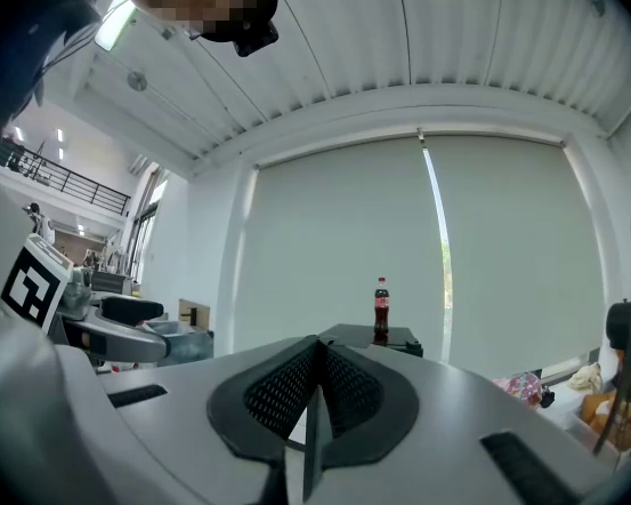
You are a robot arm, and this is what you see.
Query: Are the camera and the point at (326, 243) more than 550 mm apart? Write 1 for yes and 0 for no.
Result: 1
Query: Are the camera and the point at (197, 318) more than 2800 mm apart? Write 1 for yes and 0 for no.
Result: 0
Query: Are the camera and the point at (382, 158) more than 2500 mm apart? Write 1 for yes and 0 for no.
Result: 0
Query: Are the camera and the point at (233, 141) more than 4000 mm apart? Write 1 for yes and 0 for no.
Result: 0
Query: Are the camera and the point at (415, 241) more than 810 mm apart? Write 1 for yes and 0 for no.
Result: 1
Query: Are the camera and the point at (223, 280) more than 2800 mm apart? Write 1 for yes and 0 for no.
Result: 0
